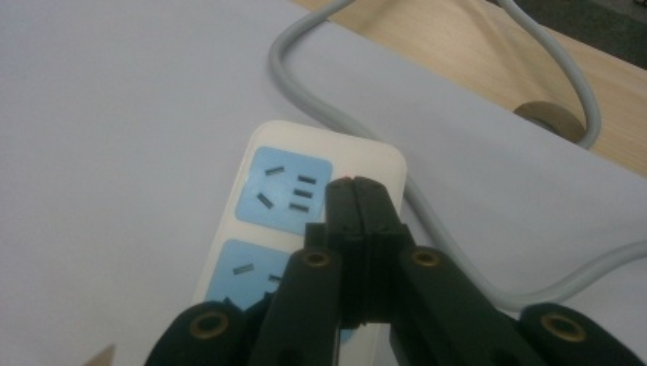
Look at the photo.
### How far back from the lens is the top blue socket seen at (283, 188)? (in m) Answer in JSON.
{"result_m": 0.141}

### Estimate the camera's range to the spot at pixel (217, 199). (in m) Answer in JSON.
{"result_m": 0.170}

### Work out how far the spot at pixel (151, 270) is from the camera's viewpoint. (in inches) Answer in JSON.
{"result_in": 6.2}

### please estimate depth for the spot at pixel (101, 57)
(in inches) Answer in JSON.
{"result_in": 7.8}

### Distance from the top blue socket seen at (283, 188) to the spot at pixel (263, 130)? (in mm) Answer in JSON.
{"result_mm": 30}

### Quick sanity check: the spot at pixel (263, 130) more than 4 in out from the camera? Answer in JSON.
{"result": true}

